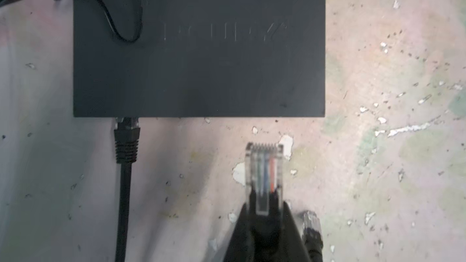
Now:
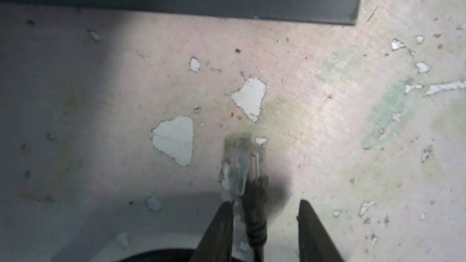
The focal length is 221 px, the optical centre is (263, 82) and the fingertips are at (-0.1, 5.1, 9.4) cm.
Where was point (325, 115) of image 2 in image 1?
[329, 153]
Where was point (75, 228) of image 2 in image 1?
[187, 236]
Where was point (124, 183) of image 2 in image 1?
[216, 203]
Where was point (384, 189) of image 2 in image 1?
[378, 202]
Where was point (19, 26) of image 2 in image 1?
[173, 120]
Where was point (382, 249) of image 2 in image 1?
[389, 253]
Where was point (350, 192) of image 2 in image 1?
[355, 205]
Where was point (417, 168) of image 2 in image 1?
[398, 185]
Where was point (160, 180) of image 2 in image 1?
[236, 200]
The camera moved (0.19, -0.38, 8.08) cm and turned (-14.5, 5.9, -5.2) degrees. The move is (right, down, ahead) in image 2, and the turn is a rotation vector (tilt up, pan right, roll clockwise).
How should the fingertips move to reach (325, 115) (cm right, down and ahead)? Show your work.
Same point in image 1: (329, 153)
Lens distortion: small
Corrected for the turn = (329, 153) rotated by (14.5, -5.9, 5.2) degrees = (299, 98)
Shift in x = 299 - 325 = -26 px
Pixels from centre = 299 - 263 = 36 px
Depth = (focal length * move right - pixels from centre * move ahead) / shift = (221 * 0.19 - 36 * 8.08) / (-26) = (41.99 - 290.88) / (-26) = -248.89 / (-26) = 9.6 cm
Right of the camera = (x - centre x) * depth / focal length = (325 - 263) * 9.6 / 221 = 2.7 cm
Down from the camera = (y - centre y) * depth / focal length = (115 - 82) * 9.6 / 221 = 1.4 cm
From the fingertips = (right, down, depth) - fingertips = (2.7, 1.4, 9.6) - (-0.1, 5.1, 9.4) = (2.8, -3.7, 0.2) cm
Between the fingers? no
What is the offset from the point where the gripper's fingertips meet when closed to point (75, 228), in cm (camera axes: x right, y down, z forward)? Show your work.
Same point in image 1: (187, 236)
Lens distortion: small
Corrected for the turn = (187, 236) rotated by (14.5, -5.9, 5.2) degrees = (162, 161)
Shift in x = 162 - 75 = 87 px
Pixels from centre = 162 - 263 = -101 px
Depth = (focal length * move right - pixels from centre * move ahead) / shift = (221 * 0.19 - (-101) * 8.08) / 87 = (41.99 - (-816.08)) / 87 = 858.07 / 87 = 9.9 cm
Right of the camera ~ -8.4 cm
Down from the camera ~ 6.1 cm
From the fingertips = (right, down, depth) - fingertips = (-8.4, 6.1, 9.9) - (-0.1, 5.1, 9.4) = (-8.3, 1.0, 0.5) cm
Between the fingers? no
